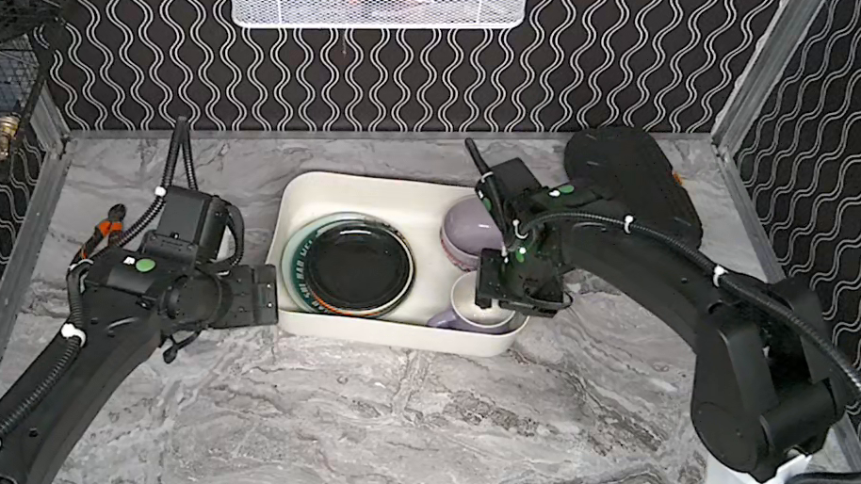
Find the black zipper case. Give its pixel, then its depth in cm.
(643, 163), 111.0 cm
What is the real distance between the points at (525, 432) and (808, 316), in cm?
45.1
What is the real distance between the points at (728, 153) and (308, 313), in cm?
83.6
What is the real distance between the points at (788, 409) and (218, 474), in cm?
63.0
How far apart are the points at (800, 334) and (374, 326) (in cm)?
52.5
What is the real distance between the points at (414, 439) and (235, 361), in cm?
26.2
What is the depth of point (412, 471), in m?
0.869
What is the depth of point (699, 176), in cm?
117.3
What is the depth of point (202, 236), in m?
0.665
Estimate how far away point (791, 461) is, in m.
0.546
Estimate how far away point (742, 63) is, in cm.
114.5
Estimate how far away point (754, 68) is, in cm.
114.2
